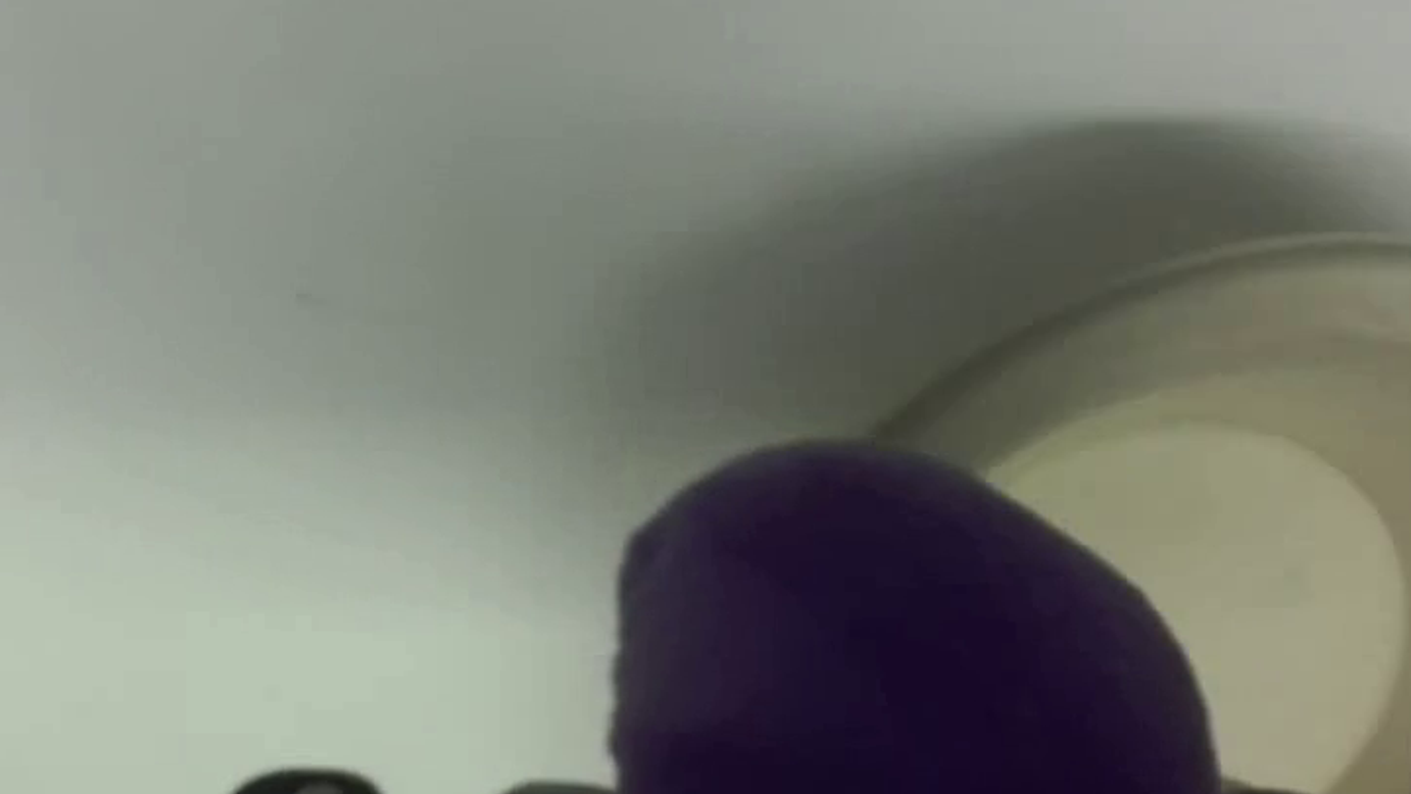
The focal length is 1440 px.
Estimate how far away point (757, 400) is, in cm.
22.3
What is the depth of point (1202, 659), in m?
0.242
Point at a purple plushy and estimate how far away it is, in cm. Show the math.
Position in the image: (916, 753)
Edges: (614, 751), (1212, 751)
Span in pixels = 1212 - 614 = 598 px
Physical span ≈ 5.1 cm
Distance from the camera = focal length × physical span / span in pixels = 1440 × 5.1 / 598 = 12.3 cm
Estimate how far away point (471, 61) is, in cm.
20.1
